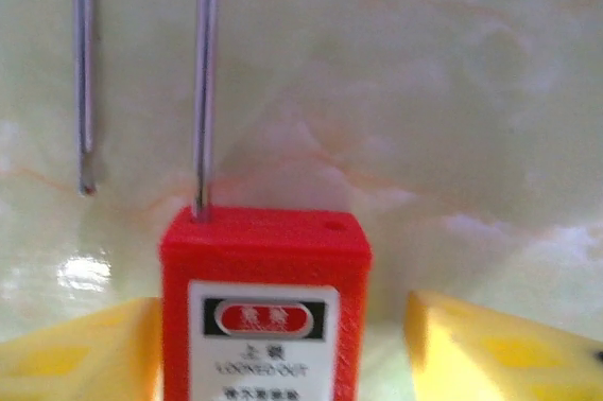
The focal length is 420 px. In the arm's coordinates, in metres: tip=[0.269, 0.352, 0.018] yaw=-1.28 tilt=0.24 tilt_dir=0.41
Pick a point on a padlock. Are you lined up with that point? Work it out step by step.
Padlock: pixel (265, 285)
Going straight down, the gripper lands at: (284, 315)
Error right in the image ≈ -0.002 m
Error up in the image ≈ 0.016 m
Image right, in the arm's axes = (cos(yaw), sin(yaw)) = (cos(-1.28), sin(-1.28)) = (0.287, -0.958)
Image up, in the arm's axes = (-sin(yaw), cos(yaw)) = (0.958, 0.287)
Move = error right × image right + error up × image up = -0.002 × (0.287, -0.958) + 0.016 × (0.958, 0.287) = (0.015, 0.007) m
New position = tip + move = (0.269, 0.352) + (0.015, 0.007) = (0.284, 0.359) m
Distance to move = √(0.015² + 0.007²) = 0.017 m
Lined up (within 0.02 m)? 0.017 < 0.02, so yes
